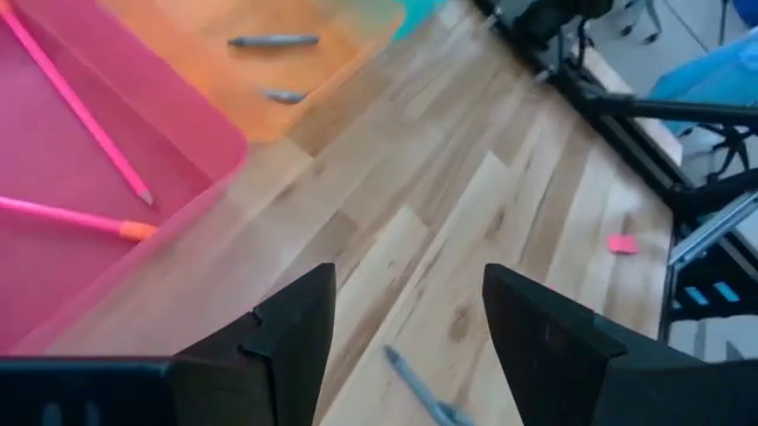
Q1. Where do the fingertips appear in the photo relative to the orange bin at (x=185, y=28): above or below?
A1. below

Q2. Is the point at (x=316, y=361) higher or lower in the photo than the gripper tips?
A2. lower

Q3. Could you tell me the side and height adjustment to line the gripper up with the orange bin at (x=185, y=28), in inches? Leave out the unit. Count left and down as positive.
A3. (6.9, -3.7)

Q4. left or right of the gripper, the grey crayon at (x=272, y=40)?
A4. left

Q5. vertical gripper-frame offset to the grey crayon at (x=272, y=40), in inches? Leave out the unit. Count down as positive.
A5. -3.4

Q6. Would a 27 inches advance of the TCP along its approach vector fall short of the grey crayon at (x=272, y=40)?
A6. no

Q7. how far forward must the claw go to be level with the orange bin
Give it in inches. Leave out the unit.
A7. 9.9

